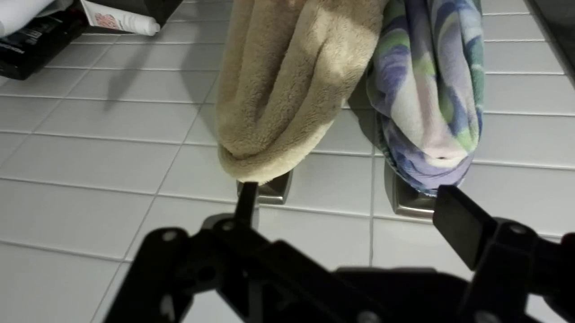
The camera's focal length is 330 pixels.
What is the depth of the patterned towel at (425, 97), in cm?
28.9
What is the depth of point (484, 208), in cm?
30.3
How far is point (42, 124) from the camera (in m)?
0.460
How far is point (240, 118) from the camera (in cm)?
27.4
